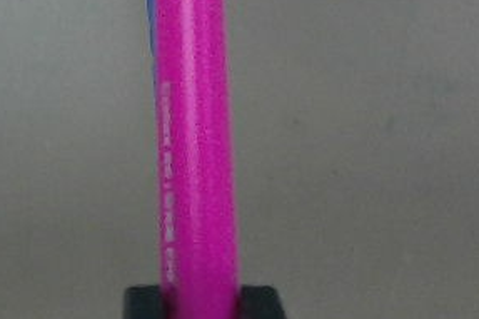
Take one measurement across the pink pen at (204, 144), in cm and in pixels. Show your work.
Actual span ≈ 1.4 cm
Edge pixels: (159, 146), (231, 143)
Apparent span = √((231 - 159)² + (146 - 143)²) = 72 px
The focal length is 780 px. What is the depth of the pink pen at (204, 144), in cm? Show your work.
Depth = focal length · actual span / apparent span = 780 · 1.4 / 72 = 15.2 cm
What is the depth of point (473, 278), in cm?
38.5
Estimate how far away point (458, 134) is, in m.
0.40
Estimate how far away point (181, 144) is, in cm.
15.4
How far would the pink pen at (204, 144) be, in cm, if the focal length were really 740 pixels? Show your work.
Depth = focal length · actual span / apparent span = 740 · 1.4 / 72 = 14.4 cm
